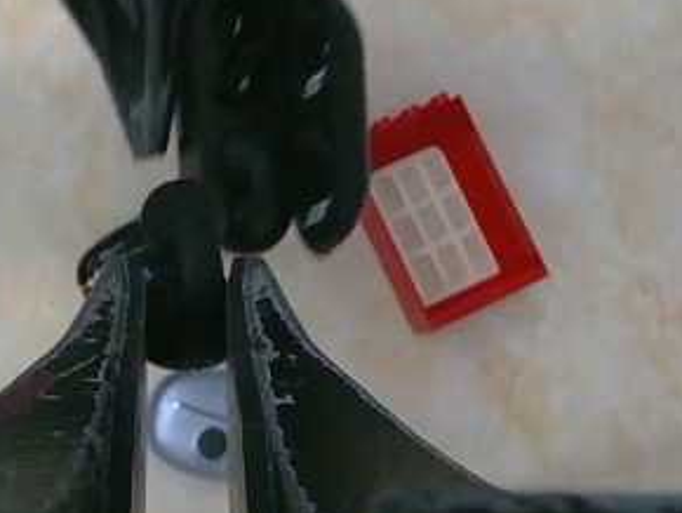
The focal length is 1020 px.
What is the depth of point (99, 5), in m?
0.249
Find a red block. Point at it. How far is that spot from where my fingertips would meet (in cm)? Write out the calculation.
Where the fingertips would meet: pixel (197, 280), depth ≈ 14.9 cm
Red block: pixel (440, 220), depth ≈ 51.2 cm
Forward = object depth - fingertip depth = 51.2 - 14.9 = 36.3 cm
Right of the fingertips ≈ 11.3 cm
Down from the fingertips ≈ 2.0 cm
Total distance = √(forward² + right² + down²) = √(36.3² + 11.3² + 2.0²) = 38.1 cm
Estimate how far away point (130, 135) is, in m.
0.253
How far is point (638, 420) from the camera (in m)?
0.503
